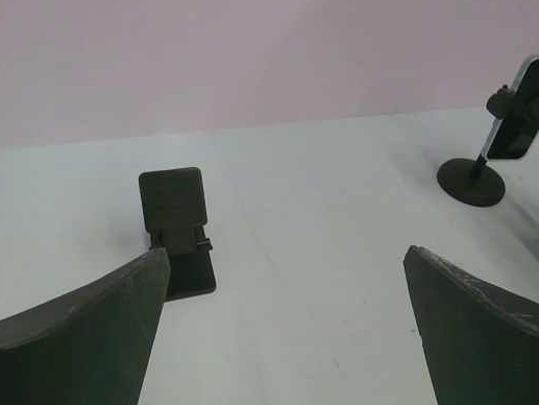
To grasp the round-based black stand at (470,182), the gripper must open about 10.9 centimeters.
